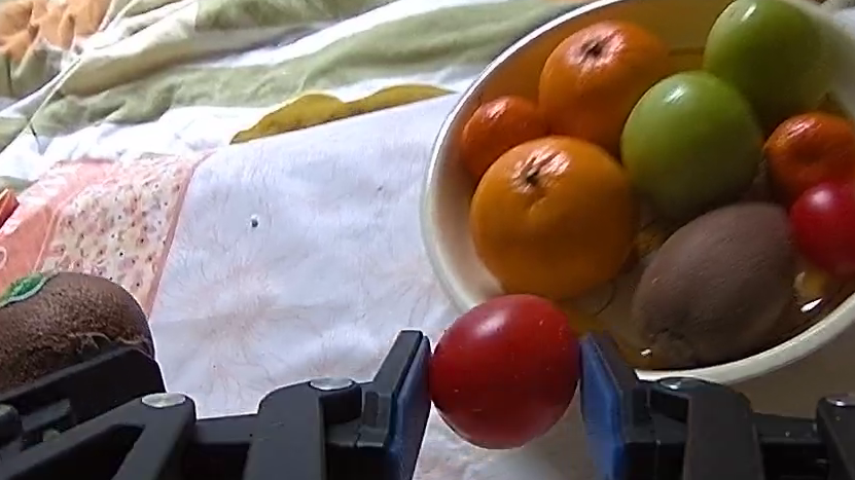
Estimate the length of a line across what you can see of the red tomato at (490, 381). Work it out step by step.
True size ≈ 2.7 cm
Endpoints: (442, 414), (570, 329)
Apparent size = √((570 − 442)² + (414 − 329)²) = 154 px
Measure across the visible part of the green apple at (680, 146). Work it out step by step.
True size ≈ 5.0 cm
Endpoints: (627, 169), (752, 117)
Apparent size = √((752 − 627)² + (169 − 117)²) = 135 px
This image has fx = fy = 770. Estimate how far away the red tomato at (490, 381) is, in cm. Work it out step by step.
Distance from the camera = focal length × true size ÷ apparent size = 770 × 2.7 ÷ 154 = 13.5 cm
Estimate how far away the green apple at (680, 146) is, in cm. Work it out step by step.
Distance from the camera = focal length × true size ÷ apparent size = 770 × 5.0 ÷ 135 = 28.5 cm
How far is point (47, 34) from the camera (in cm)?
99.4
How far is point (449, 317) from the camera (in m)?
0.311
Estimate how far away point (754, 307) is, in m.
0.232
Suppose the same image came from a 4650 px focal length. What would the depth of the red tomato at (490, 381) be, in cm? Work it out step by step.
Distance from the camera = focal length × true size ÷ apparent size = 4650 × 2.7 ÷ 154 = 81.5 cm
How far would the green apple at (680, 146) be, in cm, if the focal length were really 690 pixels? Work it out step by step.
Distance from the camera = focal length × true size ÷ apparent size = 690 × 5.0 ÷ 135 = 25.6 cm
